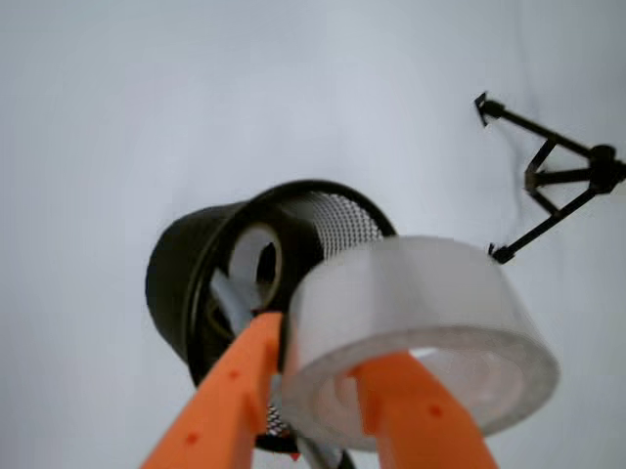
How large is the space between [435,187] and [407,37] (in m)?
0.14

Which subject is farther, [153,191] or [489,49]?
[489,49]

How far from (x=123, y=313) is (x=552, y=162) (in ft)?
1.61

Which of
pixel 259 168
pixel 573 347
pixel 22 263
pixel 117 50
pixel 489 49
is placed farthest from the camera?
pixel 573 347

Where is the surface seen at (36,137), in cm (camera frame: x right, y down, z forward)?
(-12.8, -4.6, 14.8)

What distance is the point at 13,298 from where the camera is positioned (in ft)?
0.47

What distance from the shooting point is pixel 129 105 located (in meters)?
0.17

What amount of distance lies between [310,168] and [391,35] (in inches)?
5.92

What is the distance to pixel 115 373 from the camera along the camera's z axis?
16.7 centimetres

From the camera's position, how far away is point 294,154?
0.23 metres

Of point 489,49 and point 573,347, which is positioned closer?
point 489,49

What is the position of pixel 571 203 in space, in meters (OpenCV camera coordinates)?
(0.241, -0.036, 0.325)

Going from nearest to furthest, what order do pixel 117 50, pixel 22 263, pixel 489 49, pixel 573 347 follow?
pixel 22 263, pixel 117 50, pixel 489 49, pixel 573 347

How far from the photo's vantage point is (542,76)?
440 millimetres

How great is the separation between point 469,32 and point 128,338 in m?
0.41

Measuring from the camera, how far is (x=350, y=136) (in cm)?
25.5

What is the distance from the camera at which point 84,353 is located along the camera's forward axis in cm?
15.9

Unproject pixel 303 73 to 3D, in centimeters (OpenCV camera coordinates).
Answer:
(-1.4, -11.6, 23.1)

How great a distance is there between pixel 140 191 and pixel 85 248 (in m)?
0.04

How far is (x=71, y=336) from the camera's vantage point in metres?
0.16

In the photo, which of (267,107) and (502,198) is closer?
(267,107)

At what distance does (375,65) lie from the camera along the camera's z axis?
273mm

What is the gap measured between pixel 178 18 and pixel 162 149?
2.95 inches
